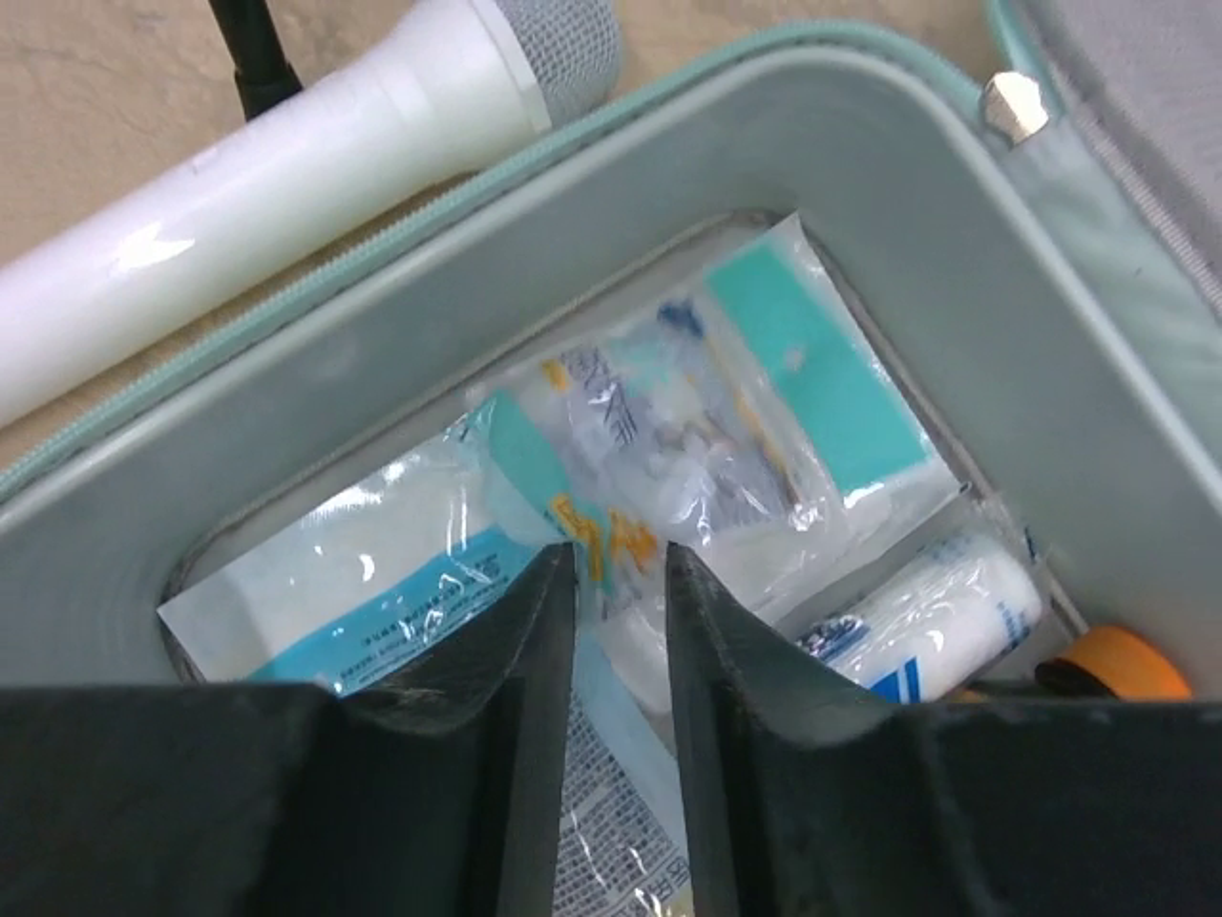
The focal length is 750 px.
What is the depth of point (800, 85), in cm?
15.4
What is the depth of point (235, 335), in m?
0.13
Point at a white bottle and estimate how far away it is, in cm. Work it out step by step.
Pixel: (965, 602)
Edges: (894, 578), (965, 680)
Size in pixels = sqrt((965 - 894)**2 + (680 - 578)**2) = 124 px
Physical size ~ 2.9 cm
Depth = focal length * physical size / size in pixels = 750 * 2.9 / 124 = 17.5 cm
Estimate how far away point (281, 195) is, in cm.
19.0
